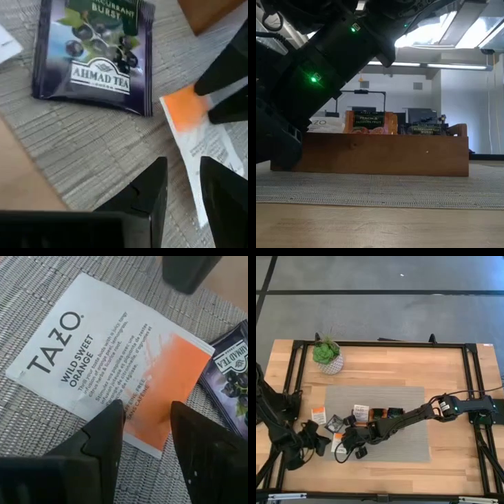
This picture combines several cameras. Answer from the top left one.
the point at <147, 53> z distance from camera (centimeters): 15
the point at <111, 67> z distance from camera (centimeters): 13
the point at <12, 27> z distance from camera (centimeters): 11
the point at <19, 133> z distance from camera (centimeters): 11
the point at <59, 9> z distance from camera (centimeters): 12
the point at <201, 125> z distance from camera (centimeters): 16
